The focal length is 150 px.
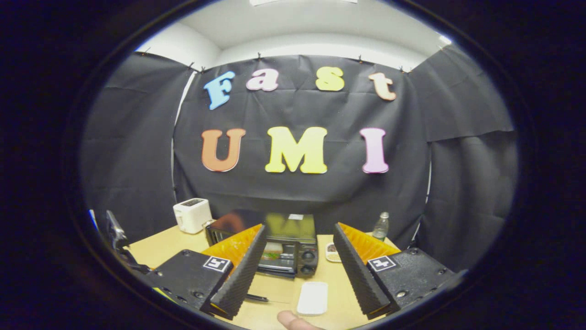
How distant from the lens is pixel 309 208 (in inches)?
32.15

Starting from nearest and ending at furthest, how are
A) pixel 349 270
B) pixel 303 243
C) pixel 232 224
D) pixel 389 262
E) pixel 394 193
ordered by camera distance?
pixel 389 262, pixel 349 270, pixel 303 243, pixel 232 224, pixel 394 193

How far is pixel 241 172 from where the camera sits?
0.834 m

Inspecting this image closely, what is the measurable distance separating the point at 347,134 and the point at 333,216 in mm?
543

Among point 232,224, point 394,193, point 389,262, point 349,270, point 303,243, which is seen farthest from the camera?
point 394,193

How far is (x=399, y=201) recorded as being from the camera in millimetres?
734

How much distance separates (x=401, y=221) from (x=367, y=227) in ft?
0.843

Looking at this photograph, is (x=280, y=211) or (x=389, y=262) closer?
(x=389, y=262)

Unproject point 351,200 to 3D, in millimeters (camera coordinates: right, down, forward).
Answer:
(327, 216, 792)

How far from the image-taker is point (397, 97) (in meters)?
0.717

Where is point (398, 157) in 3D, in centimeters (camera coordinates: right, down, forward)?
(64.0, -7.5, 74.0)

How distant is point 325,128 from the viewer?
0.818 meters

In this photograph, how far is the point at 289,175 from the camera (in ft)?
2.727

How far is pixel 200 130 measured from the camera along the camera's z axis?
80.4 centimetres

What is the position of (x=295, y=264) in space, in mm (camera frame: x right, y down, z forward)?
(3, 311, 337)

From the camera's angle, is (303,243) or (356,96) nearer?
(303,243)

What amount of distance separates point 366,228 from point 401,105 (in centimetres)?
95.0

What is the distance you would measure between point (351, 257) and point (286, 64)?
1205 mm

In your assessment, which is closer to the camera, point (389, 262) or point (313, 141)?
point (389, 262)

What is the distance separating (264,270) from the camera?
14.10 inches

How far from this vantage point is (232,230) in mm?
368

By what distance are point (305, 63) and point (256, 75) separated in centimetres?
37.1

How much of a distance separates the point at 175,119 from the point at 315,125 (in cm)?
99.0
